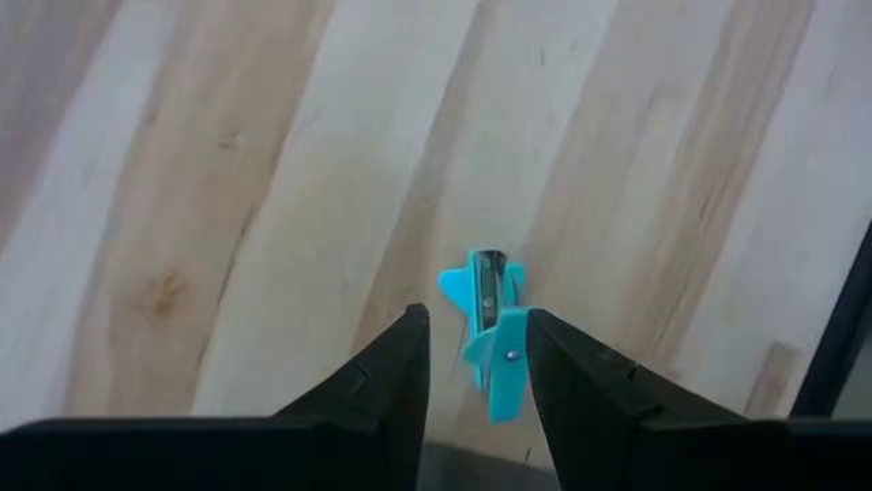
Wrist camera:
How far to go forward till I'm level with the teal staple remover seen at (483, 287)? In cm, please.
Roughly 3.8 cm
